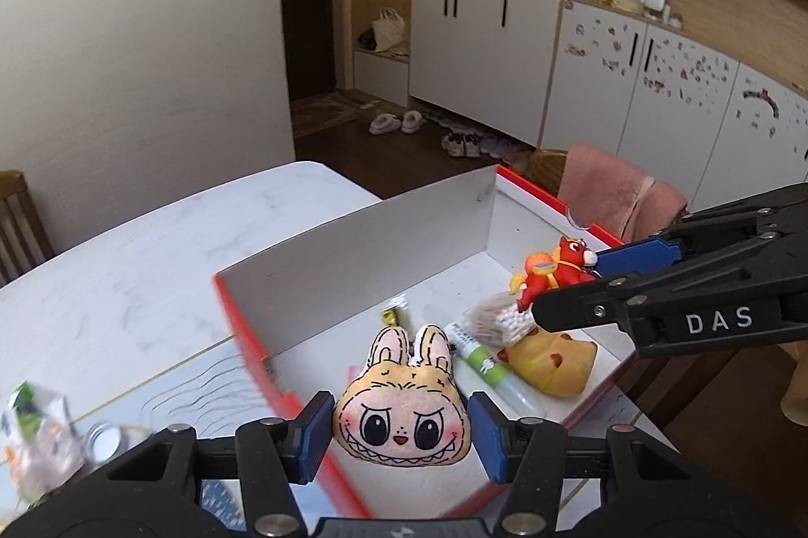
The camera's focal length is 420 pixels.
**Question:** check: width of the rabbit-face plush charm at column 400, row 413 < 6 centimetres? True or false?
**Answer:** True

